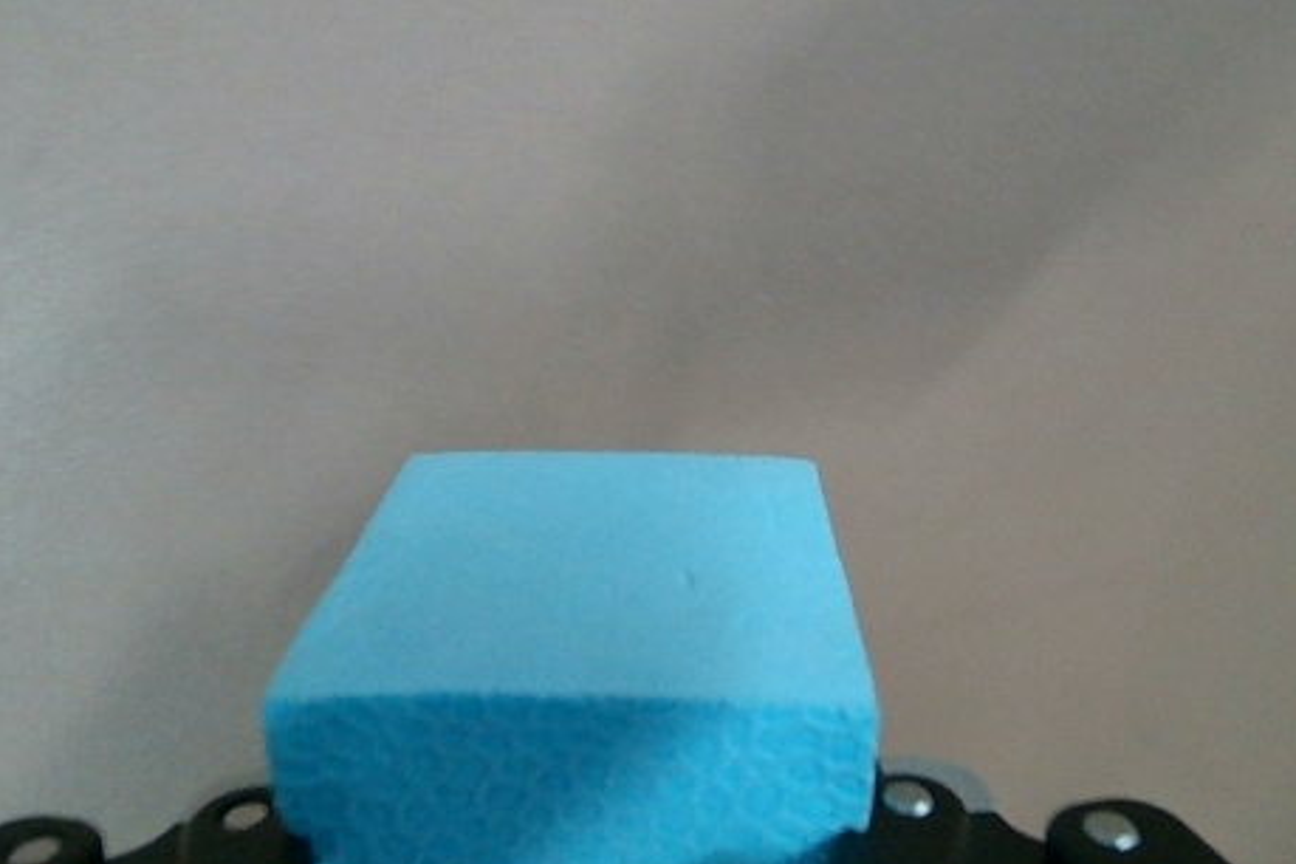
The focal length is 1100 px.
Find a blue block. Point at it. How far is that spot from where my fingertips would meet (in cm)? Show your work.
Where the fingertips would meet: at (606, 692), depth ≈ 16.4 cm
Blue block: at (574, 712), depth ≈ 10.1 cm
Ahead = object depth - fingertip depth = 10.1 - 16.4 = -6.3 cm
Right of the fingertips ≈ 0.1 cm
Down from the fingertips ≈ -2.1 cm
Straight-line distance = √(ahead² + right² + down²) = √((-6.3)² + 0.1² + (-2.1)²) = 6.6 cm
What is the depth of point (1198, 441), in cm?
28.8
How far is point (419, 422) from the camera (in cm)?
25.0
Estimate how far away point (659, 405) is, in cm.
26.0
